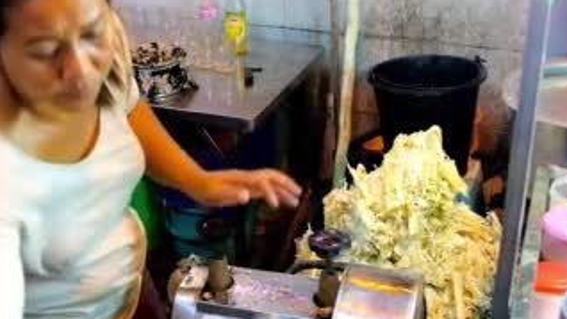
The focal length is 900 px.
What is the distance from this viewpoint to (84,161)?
4.52 ft

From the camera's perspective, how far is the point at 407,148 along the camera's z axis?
7.54ft

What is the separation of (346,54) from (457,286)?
0.98 metres

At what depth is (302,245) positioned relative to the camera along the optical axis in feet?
8.15

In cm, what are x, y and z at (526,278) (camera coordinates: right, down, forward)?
(39, 19, 150)

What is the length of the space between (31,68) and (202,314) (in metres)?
0.53

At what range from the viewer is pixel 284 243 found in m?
2.85

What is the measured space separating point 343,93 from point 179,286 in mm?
1510

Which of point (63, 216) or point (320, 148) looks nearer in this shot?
point (63, 216)

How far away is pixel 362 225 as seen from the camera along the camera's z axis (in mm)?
2180

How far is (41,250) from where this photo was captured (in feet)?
4.38

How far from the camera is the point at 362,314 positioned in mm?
1381

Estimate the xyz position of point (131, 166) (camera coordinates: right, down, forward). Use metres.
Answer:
(-0.26, 0.01, 1.51)

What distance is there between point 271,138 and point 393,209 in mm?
716

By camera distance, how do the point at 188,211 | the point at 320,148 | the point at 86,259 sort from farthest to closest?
the point at 320,148
the point at 188,211
the point at 86,259

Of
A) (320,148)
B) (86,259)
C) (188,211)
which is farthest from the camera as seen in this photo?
(320,148)

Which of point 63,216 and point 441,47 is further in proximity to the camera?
point 441,47

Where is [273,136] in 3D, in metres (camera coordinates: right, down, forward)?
(-0.03, -0.07, 2.81)

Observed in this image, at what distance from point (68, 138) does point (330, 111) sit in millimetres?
1843

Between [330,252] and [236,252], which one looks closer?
[330,252]

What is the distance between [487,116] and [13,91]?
6.55 feet

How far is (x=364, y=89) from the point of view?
3098mm

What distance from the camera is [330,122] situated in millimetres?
3136
